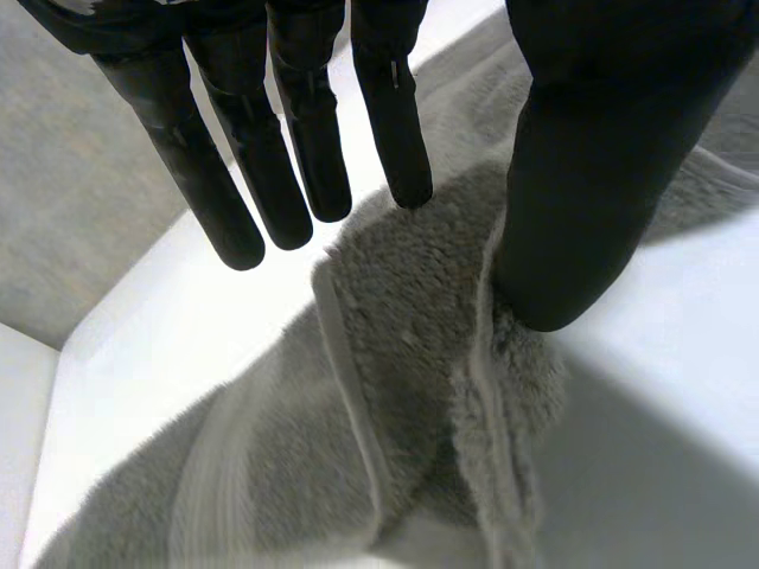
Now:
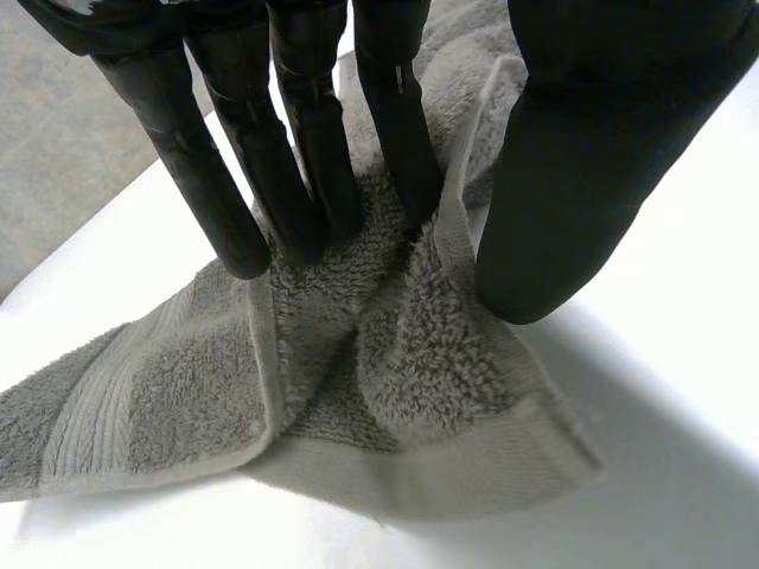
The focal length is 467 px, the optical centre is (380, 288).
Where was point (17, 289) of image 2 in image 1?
[76, 332]
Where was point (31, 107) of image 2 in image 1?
[81, 155]
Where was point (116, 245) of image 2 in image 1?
[173, 286]
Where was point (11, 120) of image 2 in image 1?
[63, 169]
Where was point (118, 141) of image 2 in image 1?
[162, 180]
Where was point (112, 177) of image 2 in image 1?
[158, 215]
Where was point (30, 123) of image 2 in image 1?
[80, 171]
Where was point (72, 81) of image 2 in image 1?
[118, 126]
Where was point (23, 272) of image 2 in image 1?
[80, 314]
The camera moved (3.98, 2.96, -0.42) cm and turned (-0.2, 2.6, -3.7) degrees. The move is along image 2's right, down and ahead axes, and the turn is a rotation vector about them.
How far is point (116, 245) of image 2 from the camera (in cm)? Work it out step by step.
In image 1: (173, 286)
Lens distortion: small
Corrected for the turn = (173, 286) rotated by (0.2, -2.6, 3.7) degrees = (148, 270)
Parallax in x = 148 - 116 = 32 px
Pixels from centre = 148 - 380 = -232 px
Depth = (focal length * move right - pixels from centre * move ahead) / parallax = (467 * 3.98 - (-232) * (-0.42)) / 32 = (1858.66 - 97.44) / 32 = 1761.22 / 32 = 55.0 cm
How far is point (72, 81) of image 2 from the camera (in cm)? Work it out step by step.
In image 1: (118, 126)
Lens distortion: small
Corrected for the turn = (118, 126) rotated by (0.2, -2.6, 3.7) degrees = (101, 102)
Parallax in x = 101 - 72 = 29 px
Pixels from centre = 101 - 380 = -279 px
Depth = (focal length * move right - pixels from centre * move ahead) / parallax = (467 * 3.98 - (-279) * (-0.42)) / 29 = (1858.66 - 117.18) / 29 = 1741.48 / 29 = 60.1 cm
